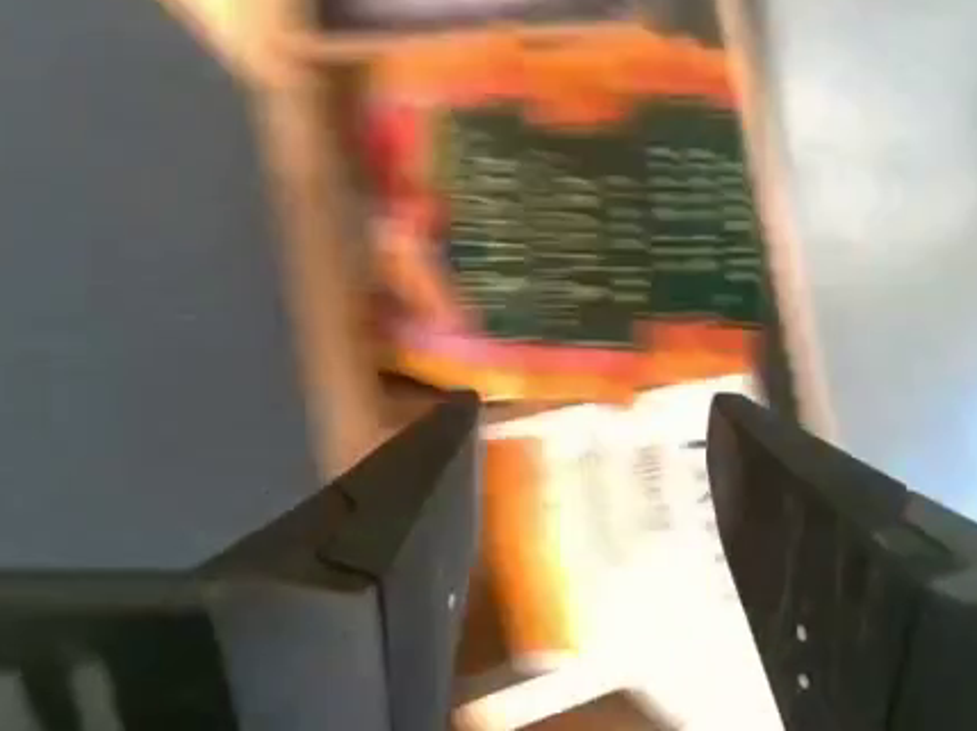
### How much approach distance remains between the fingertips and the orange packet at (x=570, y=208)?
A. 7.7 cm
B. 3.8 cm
B.

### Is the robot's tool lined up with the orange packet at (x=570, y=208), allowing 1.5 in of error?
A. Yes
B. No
A.

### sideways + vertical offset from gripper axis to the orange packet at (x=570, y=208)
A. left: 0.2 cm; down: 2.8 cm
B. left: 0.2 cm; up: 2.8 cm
B.

